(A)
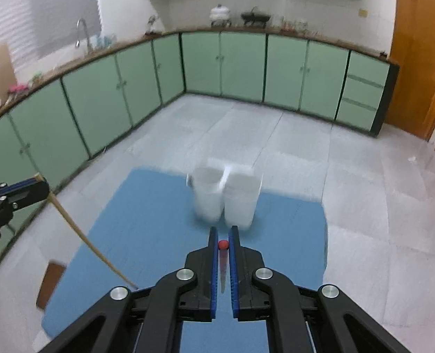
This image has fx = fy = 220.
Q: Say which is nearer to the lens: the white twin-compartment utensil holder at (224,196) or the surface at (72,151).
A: the white twin-compartment utensil holder at (224,196)
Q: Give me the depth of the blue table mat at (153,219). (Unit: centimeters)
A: around 52.1 centimeters
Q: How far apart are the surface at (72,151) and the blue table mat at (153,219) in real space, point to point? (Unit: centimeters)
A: around 126.0 centimeters
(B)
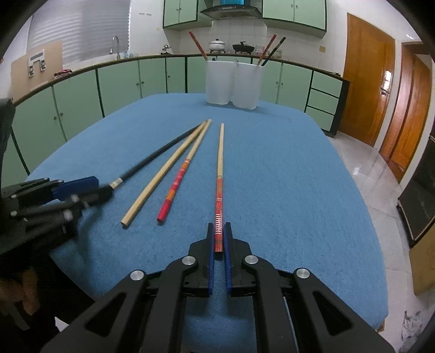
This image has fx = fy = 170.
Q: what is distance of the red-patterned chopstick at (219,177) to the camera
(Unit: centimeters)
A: around 18.0 centimeters
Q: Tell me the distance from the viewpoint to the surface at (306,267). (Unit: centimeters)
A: around 10.7 centimeters
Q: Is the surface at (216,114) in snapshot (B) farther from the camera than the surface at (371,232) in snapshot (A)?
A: no
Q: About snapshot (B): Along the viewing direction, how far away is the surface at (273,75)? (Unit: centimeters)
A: around 157.3 centimeters
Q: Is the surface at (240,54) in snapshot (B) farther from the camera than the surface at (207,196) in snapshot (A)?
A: yes
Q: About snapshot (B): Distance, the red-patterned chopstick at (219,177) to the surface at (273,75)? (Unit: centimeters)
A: around 200.2 centimeters
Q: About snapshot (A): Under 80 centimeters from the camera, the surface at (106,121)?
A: no
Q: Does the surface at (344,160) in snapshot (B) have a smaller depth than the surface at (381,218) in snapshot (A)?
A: no
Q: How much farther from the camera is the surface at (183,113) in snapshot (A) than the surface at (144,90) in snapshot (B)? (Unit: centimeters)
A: 53.7 centimeters
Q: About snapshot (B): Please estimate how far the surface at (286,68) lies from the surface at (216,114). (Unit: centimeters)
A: around 180.1 centimeters
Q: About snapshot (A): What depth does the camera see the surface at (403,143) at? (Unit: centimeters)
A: around 160.7 centimeters
